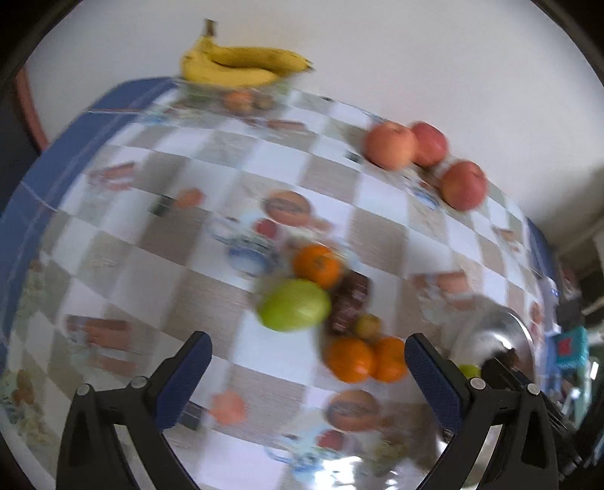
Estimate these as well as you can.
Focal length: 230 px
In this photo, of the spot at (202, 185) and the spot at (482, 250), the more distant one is the spot at (482, 250).
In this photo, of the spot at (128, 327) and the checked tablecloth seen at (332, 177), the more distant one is the checked tablecloth seen at (332, 177).
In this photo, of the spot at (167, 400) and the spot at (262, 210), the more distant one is the spot at (262, 210).
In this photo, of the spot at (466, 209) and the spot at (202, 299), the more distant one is the spot at (466, 209).
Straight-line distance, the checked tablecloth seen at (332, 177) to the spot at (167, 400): 10.1 in.
